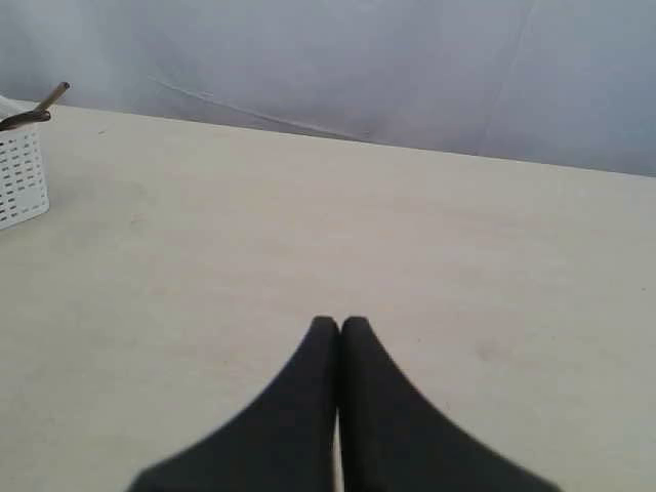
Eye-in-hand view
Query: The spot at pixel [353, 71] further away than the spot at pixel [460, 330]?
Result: Yes.
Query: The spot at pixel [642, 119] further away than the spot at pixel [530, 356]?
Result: Yes.
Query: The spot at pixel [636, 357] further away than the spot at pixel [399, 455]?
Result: Yes.
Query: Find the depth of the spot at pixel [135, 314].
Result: Approximately 37.3 cm.
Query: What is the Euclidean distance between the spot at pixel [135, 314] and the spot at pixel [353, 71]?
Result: Approximately 67.9 cm.
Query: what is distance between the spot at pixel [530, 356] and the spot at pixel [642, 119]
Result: Approximately 63.6 cm.
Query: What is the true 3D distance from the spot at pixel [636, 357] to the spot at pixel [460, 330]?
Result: Approximately 12.5 cm.
